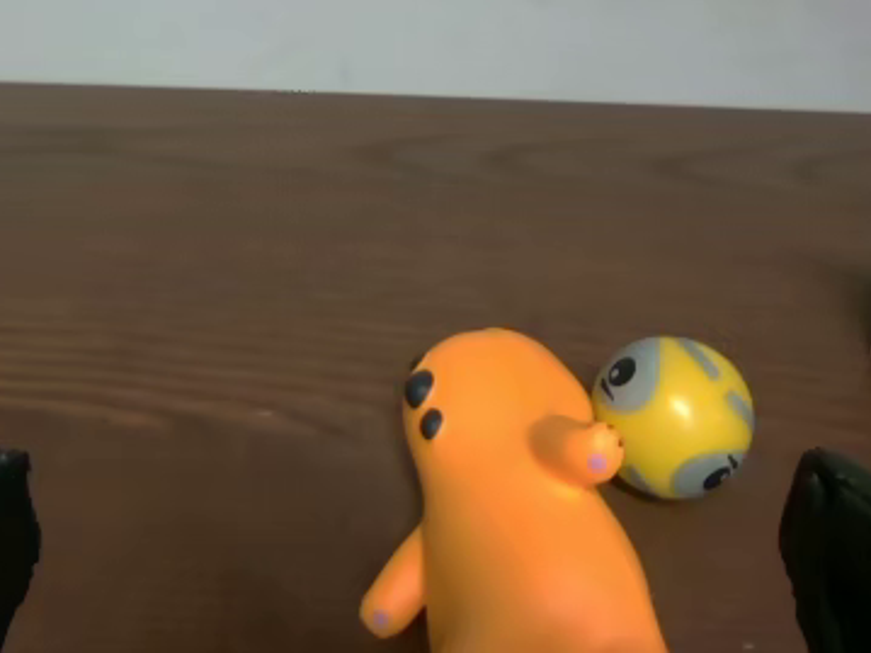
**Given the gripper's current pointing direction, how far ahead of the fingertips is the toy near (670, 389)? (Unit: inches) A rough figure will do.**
Estimated 6 inches.

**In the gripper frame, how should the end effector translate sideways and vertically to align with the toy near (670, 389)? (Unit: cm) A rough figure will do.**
It's 10 centimetres to the right and 11 centimetres down in the gripper's frame.

